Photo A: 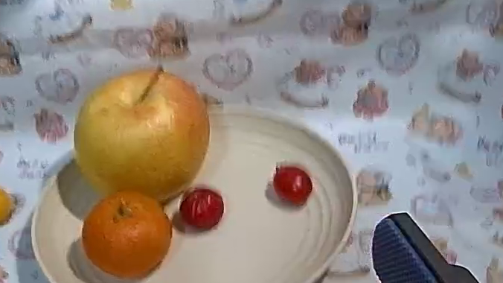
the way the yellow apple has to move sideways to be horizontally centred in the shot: right.
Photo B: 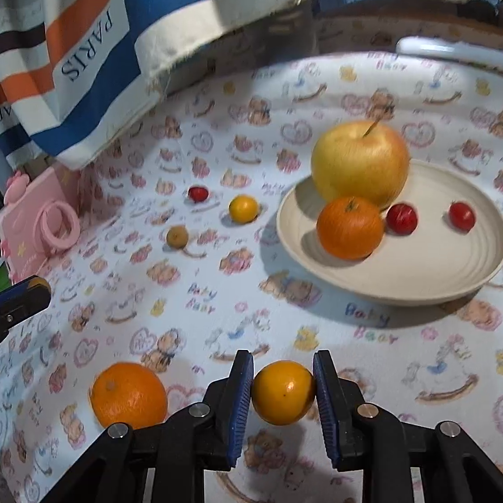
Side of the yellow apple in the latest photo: right.
